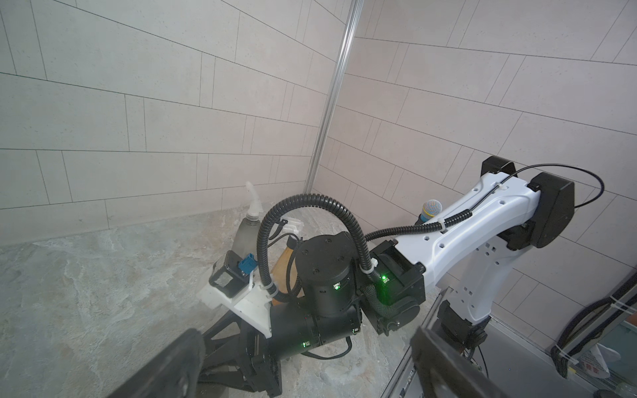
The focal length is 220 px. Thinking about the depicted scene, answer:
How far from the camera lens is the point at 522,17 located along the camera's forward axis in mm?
581

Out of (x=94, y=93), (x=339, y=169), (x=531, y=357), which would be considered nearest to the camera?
(x=94, y=93)

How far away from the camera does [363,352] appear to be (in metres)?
0.48

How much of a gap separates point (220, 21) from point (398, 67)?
22.92 inches

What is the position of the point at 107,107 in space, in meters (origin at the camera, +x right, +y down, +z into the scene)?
(-0.466, -0.221, 0.516)

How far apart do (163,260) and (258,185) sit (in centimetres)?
45.7

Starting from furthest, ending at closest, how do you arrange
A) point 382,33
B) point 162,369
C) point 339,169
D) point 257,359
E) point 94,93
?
point 339,169
point 382,33
point 94,93
point 257,359
point 162,369

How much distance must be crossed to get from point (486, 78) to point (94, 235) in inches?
43.71

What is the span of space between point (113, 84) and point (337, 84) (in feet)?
2.39

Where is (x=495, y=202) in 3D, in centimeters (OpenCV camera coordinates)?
(24.0, -0.8, 28.5)

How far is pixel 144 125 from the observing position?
1.883 feet

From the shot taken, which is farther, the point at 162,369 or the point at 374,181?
the point at 374,181

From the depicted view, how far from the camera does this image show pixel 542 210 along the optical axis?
29.3 centimetres

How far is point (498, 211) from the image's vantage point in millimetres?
279

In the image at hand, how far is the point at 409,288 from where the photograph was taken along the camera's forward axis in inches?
9.89

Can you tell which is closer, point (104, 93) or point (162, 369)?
point (162, 369)

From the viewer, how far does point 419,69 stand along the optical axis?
74.3 centimetres

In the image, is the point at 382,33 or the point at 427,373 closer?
the point at 427,373

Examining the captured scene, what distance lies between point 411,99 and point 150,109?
0.80 metres

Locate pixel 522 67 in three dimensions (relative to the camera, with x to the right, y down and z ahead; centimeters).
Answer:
(56.8, -35.3, 59.2)

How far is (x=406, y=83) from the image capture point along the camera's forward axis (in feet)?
2.55

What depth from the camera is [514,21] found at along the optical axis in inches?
23.25

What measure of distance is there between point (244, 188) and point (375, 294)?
724 millimetres
